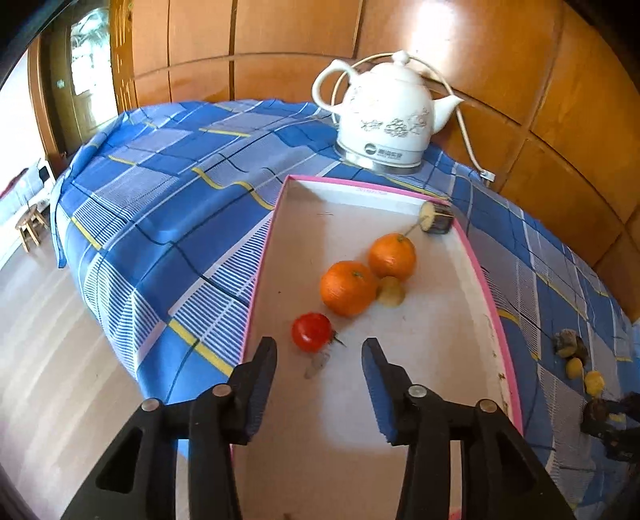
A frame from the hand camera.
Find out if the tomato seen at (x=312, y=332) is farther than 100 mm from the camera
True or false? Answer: true
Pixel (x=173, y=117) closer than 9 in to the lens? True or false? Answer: false
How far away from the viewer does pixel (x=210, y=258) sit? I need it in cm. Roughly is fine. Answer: 20
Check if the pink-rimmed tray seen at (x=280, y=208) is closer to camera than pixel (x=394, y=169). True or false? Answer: true
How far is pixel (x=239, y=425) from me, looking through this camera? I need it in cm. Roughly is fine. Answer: 6
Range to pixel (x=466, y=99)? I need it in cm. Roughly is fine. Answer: 32
